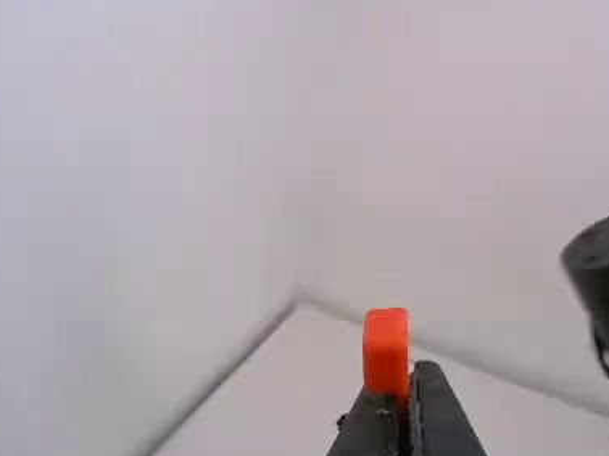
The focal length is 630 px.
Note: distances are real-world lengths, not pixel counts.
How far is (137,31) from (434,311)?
2.156 feet

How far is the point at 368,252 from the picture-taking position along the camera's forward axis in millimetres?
1007

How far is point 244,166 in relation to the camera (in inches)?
29.64

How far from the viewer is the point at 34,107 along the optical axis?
0.448 metres

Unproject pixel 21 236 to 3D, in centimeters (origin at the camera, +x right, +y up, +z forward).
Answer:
(-19.8, -0.4, 48.1)

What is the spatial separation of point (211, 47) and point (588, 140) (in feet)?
1.676

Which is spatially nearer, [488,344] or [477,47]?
[477,47]

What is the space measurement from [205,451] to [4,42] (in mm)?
521

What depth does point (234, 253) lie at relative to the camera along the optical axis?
807 mm

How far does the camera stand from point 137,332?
664 mm

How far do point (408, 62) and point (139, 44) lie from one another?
460 millimetres

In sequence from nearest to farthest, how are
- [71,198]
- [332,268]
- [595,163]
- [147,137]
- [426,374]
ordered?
[426,374] → [71,198] → [147,137] → [595,163] → [332,268]

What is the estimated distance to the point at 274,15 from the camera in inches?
27.35

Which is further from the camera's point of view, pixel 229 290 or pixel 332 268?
pixel 332 268

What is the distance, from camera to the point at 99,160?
1.721 feet

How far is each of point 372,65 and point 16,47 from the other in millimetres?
566

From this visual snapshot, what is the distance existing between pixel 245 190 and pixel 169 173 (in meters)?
0.167

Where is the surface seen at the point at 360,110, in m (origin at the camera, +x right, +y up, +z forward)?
(0.083, 0.176, 0.929)

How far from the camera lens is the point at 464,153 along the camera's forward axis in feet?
2.895

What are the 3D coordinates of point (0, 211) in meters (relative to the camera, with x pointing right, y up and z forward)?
(-0.201, 0.012, 0.456)

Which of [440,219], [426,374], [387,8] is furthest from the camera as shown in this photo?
[440,219]

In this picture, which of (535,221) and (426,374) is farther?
(535,221)

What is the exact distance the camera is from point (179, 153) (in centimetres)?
62.3
